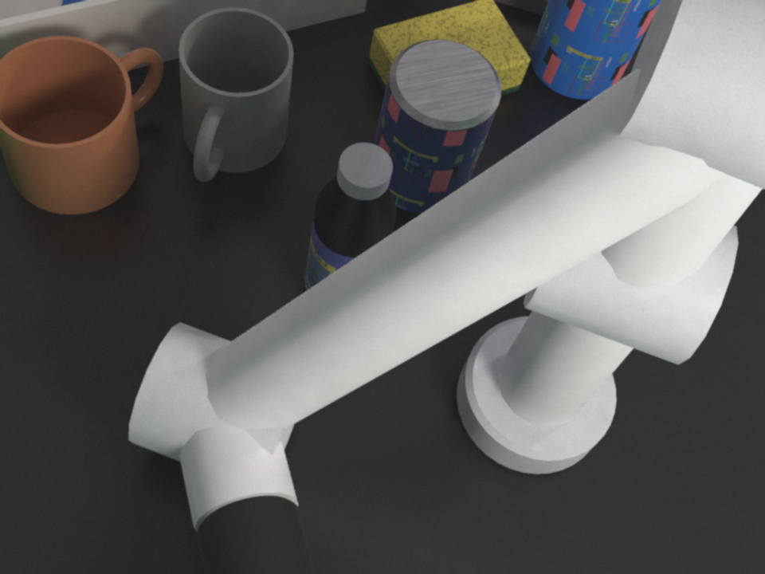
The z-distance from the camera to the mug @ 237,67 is 29.8 in.
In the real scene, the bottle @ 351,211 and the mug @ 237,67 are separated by 8.6 in, point to point.
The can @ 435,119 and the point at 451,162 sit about 1.7 in from each other.
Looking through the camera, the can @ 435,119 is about 26.0 in away.
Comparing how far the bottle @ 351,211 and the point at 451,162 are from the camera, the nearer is the bottle @ 351,211.
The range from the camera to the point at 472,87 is 26.6 in.
